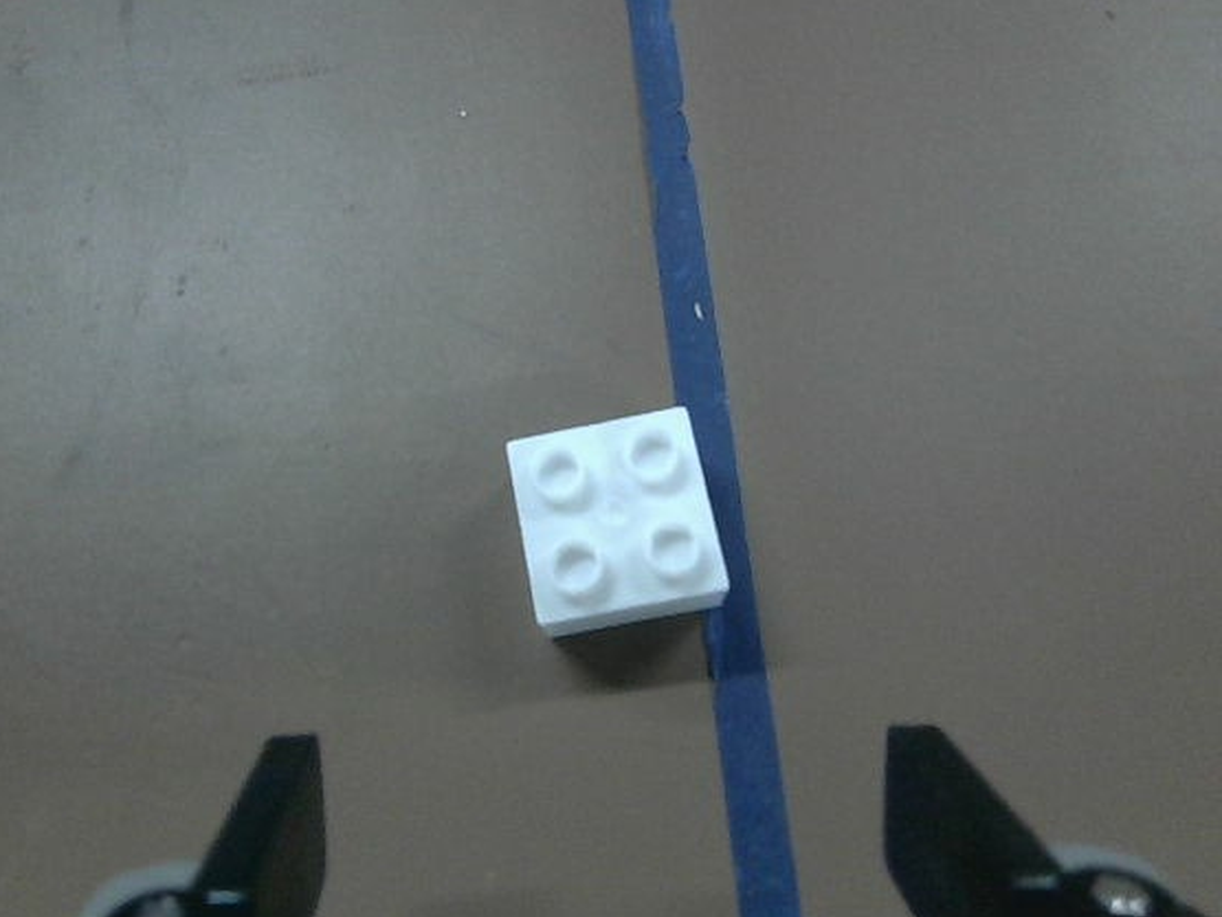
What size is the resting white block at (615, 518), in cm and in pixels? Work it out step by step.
Actual size ≈ 3.3 cm
Edge pixels: (597, 425), (636, 619)
Size in the image = sqrt((636 - 597)^2 + (619 - 425)^2) = 198 px
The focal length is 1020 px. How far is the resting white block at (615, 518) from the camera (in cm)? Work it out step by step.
Distance from the camera = focal length * actual size / size in the image = 1020 * 3.3 / 198 = 17.0 cm
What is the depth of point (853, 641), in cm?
17.9
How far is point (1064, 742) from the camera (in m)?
0.171
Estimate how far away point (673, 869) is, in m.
0.170
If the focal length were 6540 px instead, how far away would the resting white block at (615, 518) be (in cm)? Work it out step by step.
Distance from the camera = focal length * actual size / size in the image = 6540 * 3.3 / 198 = 109.0 cm
